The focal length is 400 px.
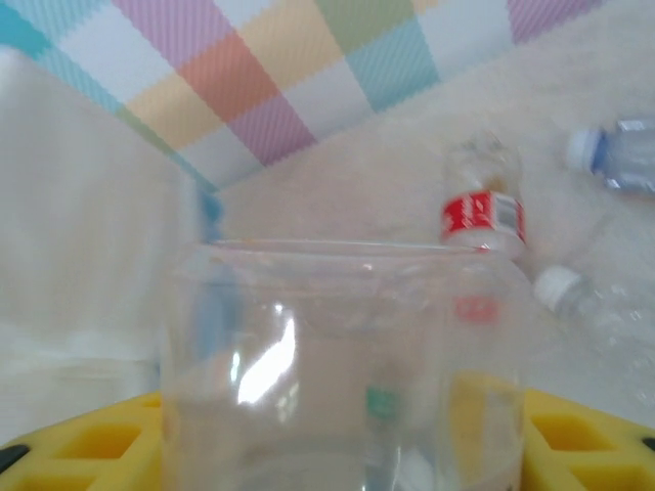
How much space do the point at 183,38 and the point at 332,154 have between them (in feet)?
0.69

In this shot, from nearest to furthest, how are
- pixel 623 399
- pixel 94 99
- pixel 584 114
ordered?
pixel 623 399 → pixel 584 114 → pixel 94 99

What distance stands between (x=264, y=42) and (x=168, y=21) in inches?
3.99

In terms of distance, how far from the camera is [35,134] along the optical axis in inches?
5.42

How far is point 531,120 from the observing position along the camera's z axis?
15.10 inches

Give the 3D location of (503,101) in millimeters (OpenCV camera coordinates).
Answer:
(186, -150, 413)

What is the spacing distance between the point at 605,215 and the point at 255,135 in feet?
1.33

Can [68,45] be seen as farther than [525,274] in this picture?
Yes

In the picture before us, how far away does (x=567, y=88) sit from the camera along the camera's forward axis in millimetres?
381

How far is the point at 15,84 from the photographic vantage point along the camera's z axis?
14.1 cm

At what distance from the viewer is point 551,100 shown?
0.38 meters

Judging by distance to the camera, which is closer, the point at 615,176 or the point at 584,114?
the point at 615,176

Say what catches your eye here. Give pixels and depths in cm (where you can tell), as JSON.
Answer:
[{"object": "red-label bottle", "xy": [482, 217], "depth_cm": 29.0}, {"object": "clear bottle", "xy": [328, 338]}]

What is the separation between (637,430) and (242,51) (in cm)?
47.9

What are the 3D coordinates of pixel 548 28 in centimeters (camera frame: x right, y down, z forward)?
(24.9, -24.2, 43.9)

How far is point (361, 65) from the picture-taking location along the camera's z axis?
47.0cm

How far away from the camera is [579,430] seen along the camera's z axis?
66 mm

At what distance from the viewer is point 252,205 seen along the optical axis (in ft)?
1.76
